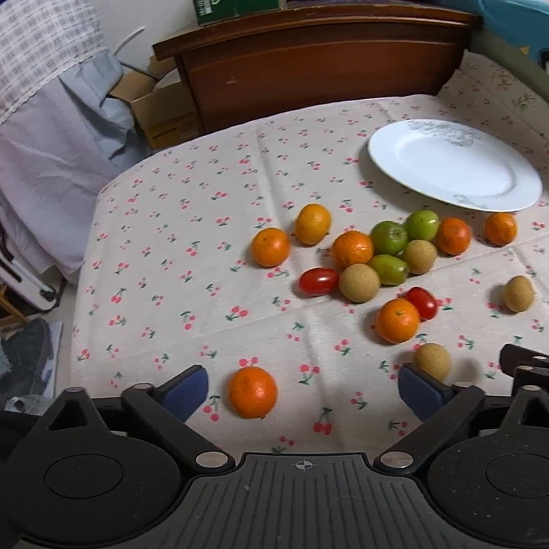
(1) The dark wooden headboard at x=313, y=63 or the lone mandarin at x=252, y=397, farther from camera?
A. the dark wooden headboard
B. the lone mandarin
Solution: A
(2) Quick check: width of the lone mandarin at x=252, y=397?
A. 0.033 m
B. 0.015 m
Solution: A
